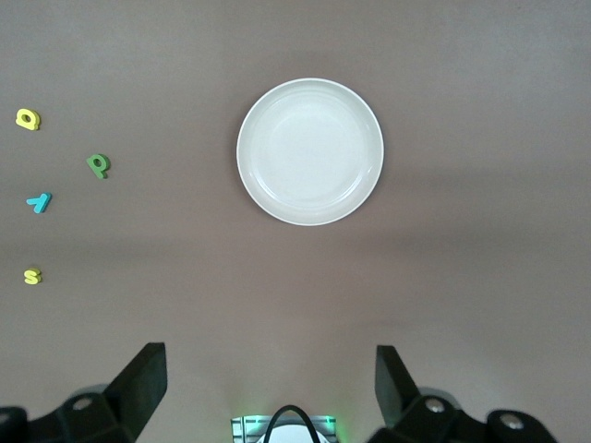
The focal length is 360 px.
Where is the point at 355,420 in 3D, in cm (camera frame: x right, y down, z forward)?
(10.9, 37.6, 67.6)

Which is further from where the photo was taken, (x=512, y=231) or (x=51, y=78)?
(x=512, y=231)

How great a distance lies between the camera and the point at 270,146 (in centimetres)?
49.6

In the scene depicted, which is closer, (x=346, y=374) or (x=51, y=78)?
(x=51, y=78)

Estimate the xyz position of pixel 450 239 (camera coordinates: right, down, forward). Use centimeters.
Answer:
(23.5, 2.6, 55.1)

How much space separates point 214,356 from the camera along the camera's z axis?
62.2cm

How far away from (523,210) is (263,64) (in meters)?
0.435

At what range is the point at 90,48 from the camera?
45.6 cm

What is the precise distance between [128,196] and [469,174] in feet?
1.636

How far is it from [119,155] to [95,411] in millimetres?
469

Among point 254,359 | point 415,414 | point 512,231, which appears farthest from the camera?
point 254,359

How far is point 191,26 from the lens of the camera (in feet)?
1.473

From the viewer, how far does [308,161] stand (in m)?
0.506

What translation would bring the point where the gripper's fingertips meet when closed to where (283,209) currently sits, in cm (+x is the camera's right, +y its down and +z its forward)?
(-0.9, -7.9, 35.5)

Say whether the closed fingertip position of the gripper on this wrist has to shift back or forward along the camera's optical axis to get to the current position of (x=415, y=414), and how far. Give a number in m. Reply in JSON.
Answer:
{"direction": "back", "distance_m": 0.063}

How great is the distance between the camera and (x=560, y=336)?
614mm

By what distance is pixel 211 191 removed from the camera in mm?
522

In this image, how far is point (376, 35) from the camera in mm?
455

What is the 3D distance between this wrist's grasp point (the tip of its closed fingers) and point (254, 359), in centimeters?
49.9

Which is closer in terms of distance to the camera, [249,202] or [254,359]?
[249,202]

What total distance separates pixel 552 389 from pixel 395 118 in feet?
1.921

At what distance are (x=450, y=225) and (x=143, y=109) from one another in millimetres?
473

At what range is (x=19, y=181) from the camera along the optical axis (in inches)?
20.22

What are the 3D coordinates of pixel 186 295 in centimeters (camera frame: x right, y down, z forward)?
(-18.0, 11.9, 58.0)

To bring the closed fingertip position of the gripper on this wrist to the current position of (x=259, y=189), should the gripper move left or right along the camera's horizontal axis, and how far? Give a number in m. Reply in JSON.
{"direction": "left", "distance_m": 0.043}

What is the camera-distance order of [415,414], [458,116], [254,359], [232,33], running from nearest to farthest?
[415,414] → [232,33] → [458,116] → [254,359]

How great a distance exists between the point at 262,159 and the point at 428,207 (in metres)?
0.254
